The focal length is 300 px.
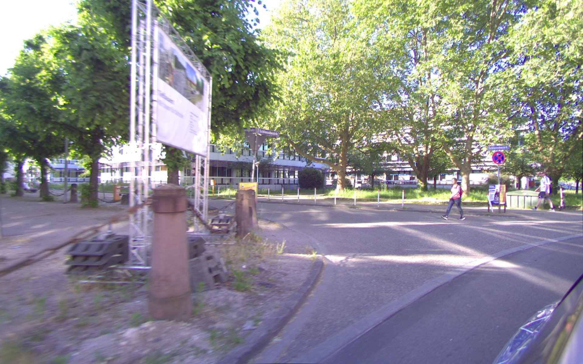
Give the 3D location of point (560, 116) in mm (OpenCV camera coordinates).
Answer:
(22098, -4868, 24381)

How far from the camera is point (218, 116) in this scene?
9045 mm

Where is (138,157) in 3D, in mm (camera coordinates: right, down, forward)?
(-1920, -262, 3886)

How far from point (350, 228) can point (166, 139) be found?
633 cm

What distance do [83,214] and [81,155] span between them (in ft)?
10.8

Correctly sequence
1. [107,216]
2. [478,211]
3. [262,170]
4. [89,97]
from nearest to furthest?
[89,97] < [107,216] < [478,211] < [262,170]

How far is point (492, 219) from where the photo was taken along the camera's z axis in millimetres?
11203

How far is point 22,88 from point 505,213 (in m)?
20.4

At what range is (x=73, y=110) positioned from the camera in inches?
291

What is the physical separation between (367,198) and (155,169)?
19.4m

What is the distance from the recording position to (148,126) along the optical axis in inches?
154

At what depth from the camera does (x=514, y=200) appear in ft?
52.4

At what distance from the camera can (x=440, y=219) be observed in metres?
11.0

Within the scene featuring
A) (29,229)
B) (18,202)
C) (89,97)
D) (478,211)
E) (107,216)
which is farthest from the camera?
(18,202)

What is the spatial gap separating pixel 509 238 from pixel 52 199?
22345 millimetres

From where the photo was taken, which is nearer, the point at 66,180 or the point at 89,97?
the point at 89,97

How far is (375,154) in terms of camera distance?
38257 millimetres

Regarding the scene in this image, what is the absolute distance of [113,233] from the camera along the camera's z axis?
25.0 feet

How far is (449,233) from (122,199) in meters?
16.0

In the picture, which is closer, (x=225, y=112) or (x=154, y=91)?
(x=154, y=91)

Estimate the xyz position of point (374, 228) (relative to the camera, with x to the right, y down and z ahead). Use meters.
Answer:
(2.57, 1.44, 8.92)

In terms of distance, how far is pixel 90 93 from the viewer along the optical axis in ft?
23.7

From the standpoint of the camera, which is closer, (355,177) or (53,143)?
(53,143)
